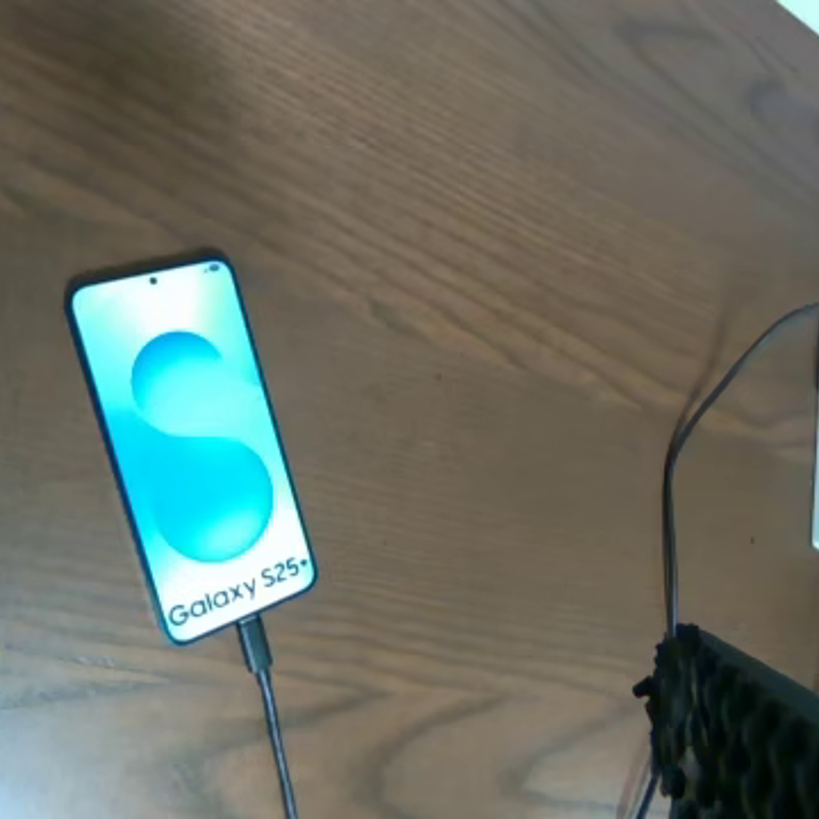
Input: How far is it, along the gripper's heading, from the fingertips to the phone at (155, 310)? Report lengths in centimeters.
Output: Approximately 22.7 cm.
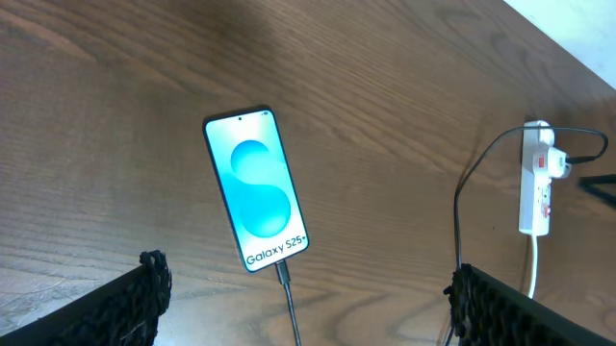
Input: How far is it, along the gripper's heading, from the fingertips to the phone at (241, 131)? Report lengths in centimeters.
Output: Approximately 22.7 cm.
